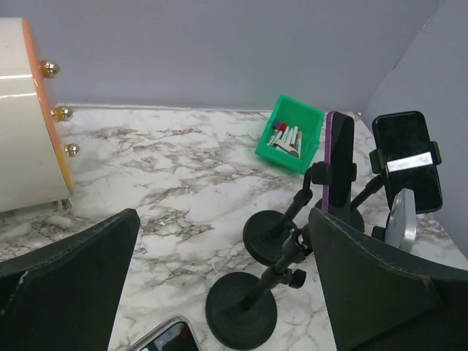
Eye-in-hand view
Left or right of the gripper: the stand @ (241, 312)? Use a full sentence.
To center on the stand @ (241, 312), the arm must translate right.
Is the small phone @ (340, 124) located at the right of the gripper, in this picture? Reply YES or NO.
YES
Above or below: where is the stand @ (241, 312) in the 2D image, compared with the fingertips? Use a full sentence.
The stand @ (241, 312) appears below the fingertips in the 2D image.
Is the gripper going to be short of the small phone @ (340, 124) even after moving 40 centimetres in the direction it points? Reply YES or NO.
NO
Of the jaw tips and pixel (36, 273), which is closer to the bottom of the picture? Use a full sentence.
Pixel (36, 273) is closer to the bottom edge than the jaw tips.
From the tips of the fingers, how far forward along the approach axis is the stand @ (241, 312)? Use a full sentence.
Moving straight along its axis, the tool tip reaches the level of the stand @ (241, 312) after 39 millimetres.
